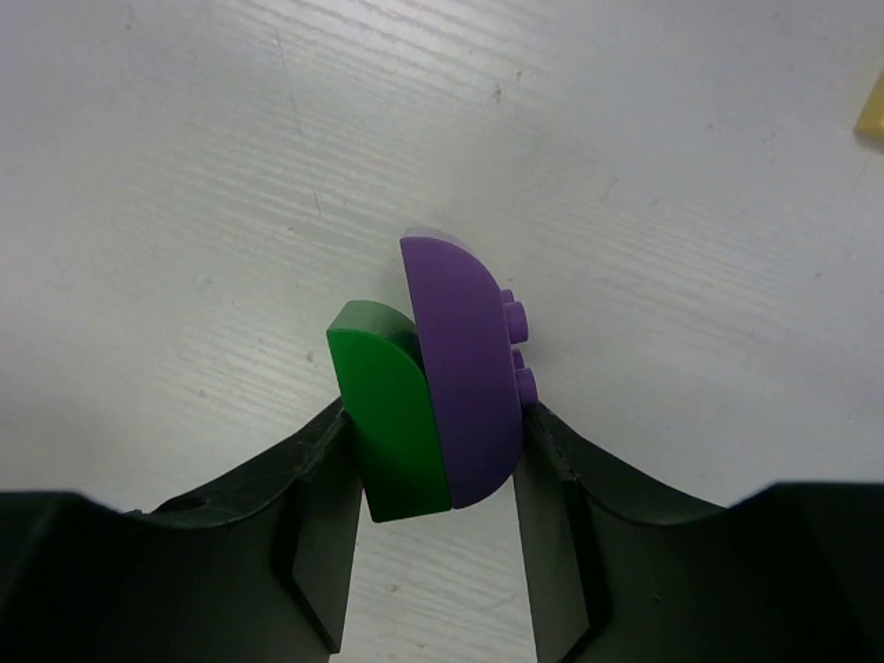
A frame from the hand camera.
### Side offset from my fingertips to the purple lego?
0.7 centimetres to the right

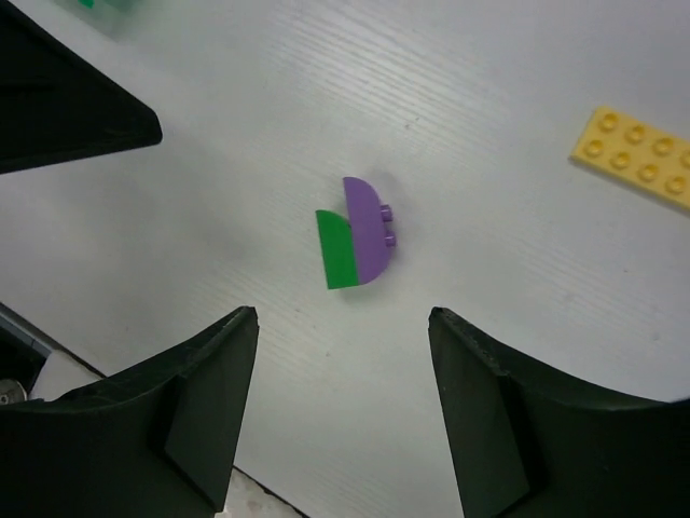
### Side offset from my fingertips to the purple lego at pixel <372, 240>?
1.7 centimetres to the right

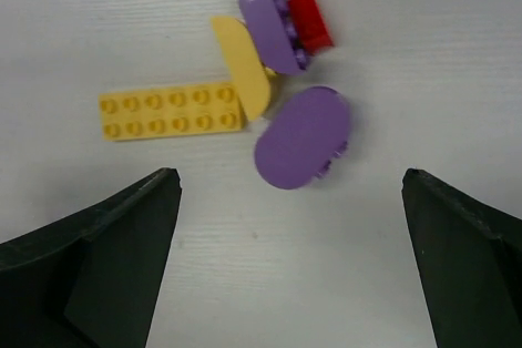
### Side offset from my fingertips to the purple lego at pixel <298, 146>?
0.5 centimetres to the right

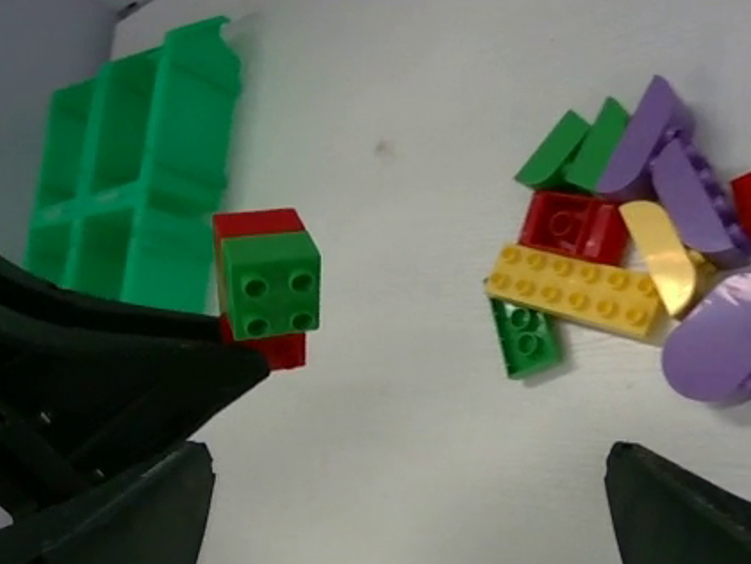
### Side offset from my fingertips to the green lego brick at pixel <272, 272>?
4.6 centimetres to the left

